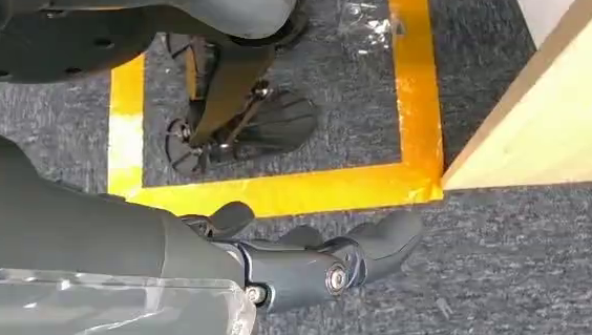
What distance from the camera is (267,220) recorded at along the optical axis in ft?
2.299

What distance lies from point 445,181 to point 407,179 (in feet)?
0.220

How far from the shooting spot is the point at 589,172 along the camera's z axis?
1.804 feet

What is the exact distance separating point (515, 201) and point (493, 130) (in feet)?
1.143

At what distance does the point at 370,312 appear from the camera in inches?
25.63

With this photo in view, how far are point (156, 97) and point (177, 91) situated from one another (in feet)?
0.127

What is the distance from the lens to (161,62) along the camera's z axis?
0.788 meters

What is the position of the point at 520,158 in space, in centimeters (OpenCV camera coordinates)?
(22.0, -0.9, 44.3)

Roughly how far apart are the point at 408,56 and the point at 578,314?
42.8cm

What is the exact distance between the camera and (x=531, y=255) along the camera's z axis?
0.623 m

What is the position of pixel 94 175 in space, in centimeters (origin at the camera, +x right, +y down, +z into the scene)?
(-34.0, 1.4, 77.2)

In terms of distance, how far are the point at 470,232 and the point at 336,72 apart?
0.312 meters

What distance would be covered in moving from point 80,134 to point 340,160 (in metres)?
0.454

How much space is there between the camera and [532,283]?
61.7 cm

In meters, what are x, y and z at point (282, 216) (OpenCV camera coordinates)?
(-0.020, 0.074, 0.697)

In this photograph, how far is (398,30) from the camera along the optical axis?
71.1 cm

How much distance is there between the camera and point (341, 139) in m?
0.700

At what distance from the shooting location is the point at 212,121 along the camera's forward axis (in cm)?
54.4
